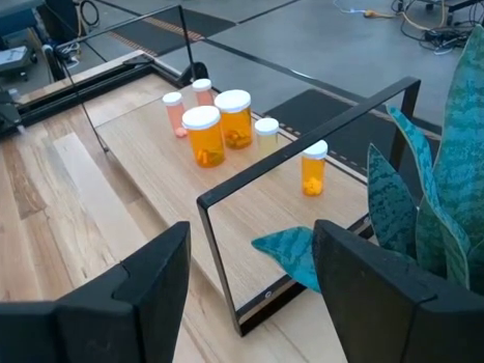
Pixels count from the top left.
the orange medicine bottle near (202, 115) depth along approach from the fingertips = 29.9 cm.
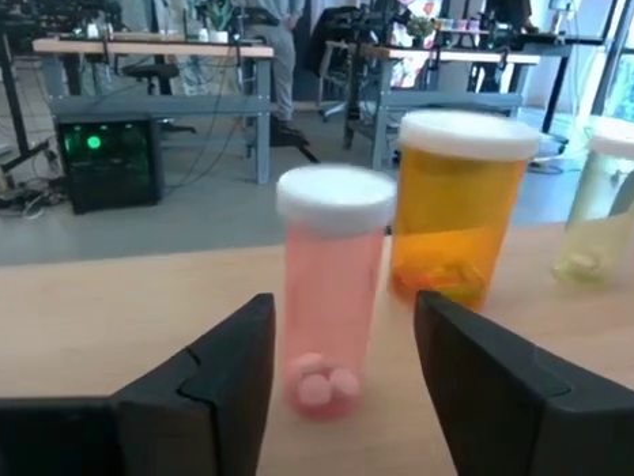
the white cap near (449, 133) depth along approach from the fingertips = 4.7 cm.
